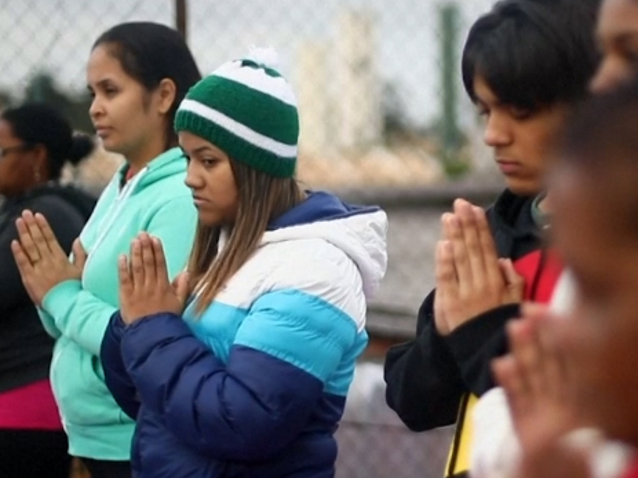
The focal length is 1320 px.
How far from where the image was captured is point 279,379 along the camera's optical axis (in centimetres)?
241

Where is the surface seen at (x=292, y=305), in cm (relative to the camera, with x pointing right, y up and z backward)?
(-5, -12, -245)

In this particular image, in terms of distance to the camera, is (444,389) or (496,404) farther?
(444,389)

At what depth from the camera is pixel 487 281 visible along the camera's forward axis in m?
1.66

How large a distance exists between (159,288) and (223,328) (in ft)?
0.48

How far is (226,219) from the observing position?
2.73 metres

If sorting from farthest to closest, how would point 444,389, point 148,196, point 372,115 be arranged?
point 372,115 → point 148,196 → point 444,389

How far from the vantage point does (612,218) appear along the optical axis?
0.81 metres

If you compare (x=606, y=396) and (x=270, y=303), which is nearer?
(x=606, y=396)

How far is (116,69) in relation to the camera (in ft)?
11.2

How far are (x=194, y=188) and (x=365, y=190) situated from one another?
10.1 meters

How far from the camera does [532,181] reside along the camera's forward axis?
182cm

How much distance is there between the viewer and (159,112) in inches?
136

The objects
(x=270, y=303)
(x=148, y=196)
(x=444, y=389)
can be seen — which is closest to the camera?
(x=444, y=389)

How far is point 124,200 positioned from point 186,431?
0.95 meters

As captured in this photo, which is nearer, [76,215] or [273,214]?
[273,214]

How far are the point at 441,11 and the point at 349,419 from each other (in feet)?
5.67

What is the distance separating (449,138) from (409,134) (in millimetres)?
1338

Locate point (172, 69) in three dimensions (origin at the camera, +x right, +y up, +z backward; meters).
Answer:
(-0.37, 0.43, -3.46)

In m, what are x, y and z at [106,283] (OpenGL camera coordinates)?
(-0.50, -0.11, -3.19)

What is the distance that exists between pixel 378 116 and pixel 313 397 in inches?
279

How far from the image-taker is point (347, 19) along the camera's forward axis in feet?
18.5

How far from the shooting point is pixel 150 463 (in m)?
2.57
